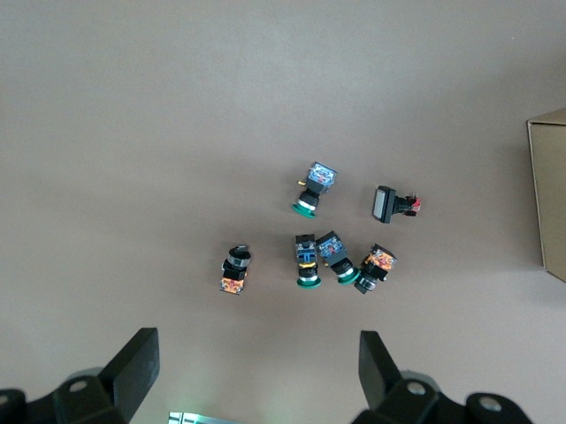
Where along the depth axis is the surface at (343, 142), counting from the camera?

approximately 50.0 centimeters

Which is further into the scene, the surface at (268, 96) or the surface at (523, 339)?

the surface at (523, 339)

The surface at (26, 207): less than 20 centimeters from camera?

no

How much distance separates the camera from the surface at (180, 99)?

approximately 48.8 centimeters

In this photo, does the surface at (260, 29) lie less than 100 centimeters from the point the shot was taken from?

yes

